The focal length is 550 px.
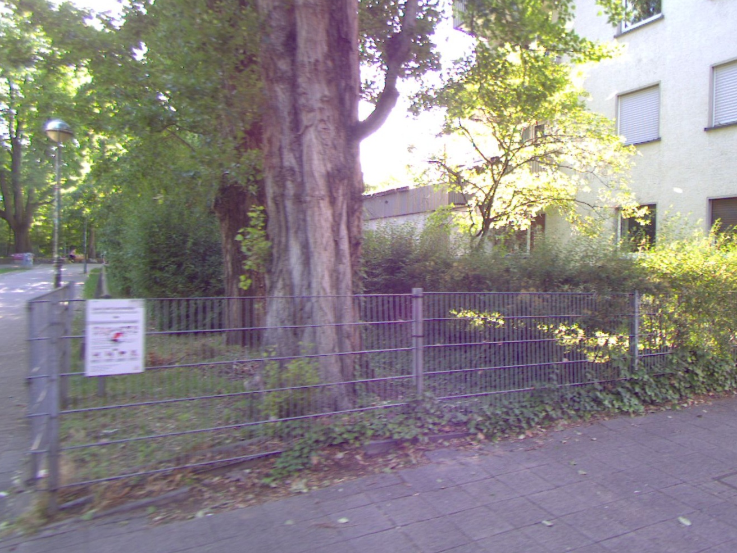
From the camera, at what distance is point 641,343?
6.11 m

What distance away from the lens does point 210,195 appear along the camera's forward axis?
808 centimetres

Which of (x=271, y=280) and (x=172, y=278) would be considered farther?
(x=172, y=278)

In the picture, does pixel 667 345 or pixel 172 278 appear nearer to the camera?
pixel 667 345

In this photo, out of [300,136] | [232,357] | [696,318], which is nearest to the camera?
[300,136]

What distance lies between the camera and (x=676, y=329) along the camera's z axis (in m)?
5.62

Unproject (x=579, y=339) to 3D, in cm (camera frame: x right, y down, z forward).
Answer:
(218, 62, 556)

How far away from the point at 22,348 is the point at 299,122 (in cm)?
250

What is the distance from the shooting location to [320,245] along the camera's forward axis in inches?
191

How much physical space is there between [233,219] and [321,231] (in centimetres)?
361

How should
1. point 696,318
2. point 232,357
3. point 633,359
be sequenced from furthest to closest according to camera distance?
point 232,357, point 696,318, point 633,359

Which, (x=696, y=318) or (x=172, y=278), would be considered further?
(x=172, y=278)

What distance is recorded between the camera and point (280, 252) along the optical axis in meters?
4.92

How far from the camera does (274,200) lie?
4870mm

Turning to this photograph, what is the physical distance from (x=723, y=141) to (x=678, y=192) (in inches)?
54.7

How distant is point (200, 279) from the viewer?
1038 centimetres

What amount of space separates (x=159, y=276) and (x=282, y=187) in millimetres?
6431

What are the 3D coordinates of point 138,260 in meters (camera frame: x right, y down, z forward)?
(-4.24, -0.29, 10.57)

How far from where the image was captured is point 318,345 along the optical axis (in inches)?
188

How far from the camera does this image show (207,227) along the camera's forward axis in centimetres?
1258

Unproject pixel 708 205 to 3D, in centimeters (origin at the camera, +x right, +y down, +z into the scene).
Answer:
(741, -149, 1157)

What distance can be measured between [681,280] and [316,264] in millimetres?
3929

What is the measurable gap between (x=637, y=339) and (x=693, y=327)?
658 millimetres
